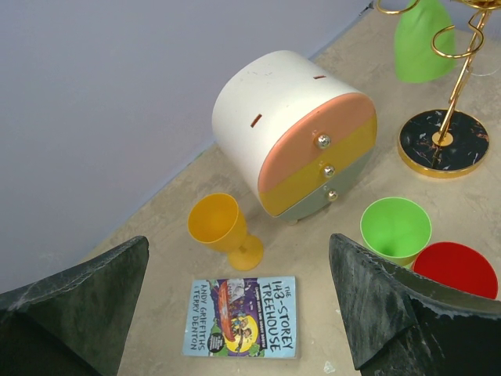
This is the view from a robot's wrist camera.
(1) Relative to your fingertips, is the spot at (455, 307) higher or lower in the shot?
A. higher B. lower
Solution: B
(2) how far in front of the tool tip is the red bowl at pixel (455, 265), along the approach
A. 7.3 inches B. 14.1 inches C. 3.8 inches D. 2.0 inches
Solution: C
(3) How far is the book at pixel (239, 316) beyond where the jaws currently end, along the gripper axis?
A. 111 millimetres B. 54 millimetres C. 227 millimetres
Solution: A
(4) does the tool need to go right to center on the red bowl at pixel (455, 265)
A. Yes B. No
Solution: A
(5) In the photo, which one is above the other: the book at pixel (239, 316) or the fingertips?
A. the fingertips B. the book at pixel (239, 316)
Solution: A
